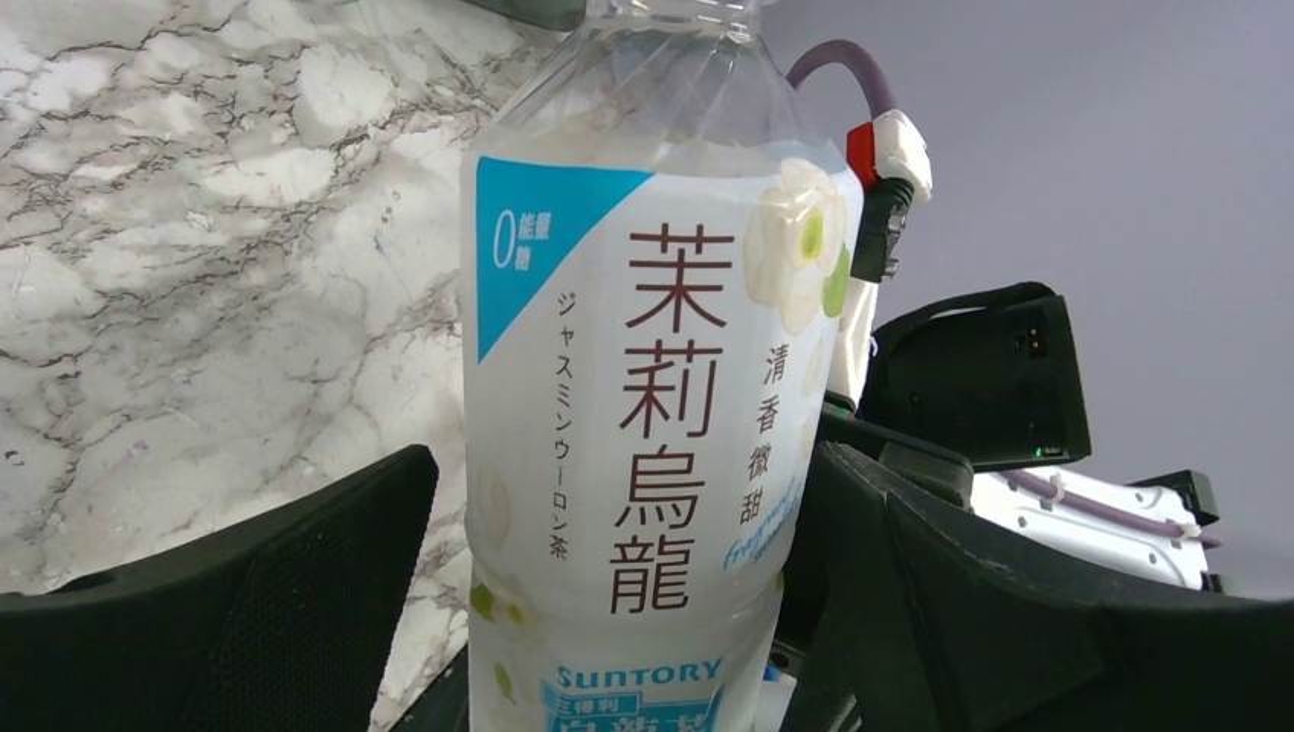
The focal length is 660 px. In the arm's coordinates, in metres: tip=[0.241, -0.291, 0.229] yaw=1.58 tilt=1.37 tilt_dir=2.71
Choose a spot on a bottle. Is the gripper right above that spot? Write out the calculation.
Bottle: at (663, 205)
Where the gripper would land: (90, 481)
Offset right in the image ≈ -0.064 m, ignoring height (the point only appears right of the landing spot because of the viewpoint)
Offset up in the image ≈ 0.025 m
Image right, in the arm's axes = (cos(yaw), sin(yaw)) = (cos(1.58), sin(1.58)) = (-0.009, 1.000)
Image up, in the arm's axes = (-sin(yaw), cos(yaw)) = (-1.000, -0.009)
Move = offset right × image right + offset up × image up = -0.064 × (-0.009, 1.000) + 0.025 × (-1.000, -0.009) = (-0.024, -0.064) m
Goal = tip + move = (0.241, -0.291) + (-0.024, -0.064) = (0.217, -0.355) m
Distance to move = √((-0.024)² + (-0.064)²) = 0.068 m
Lined up (within 0.02 m)? 0.068 ≥ 0.02, so no
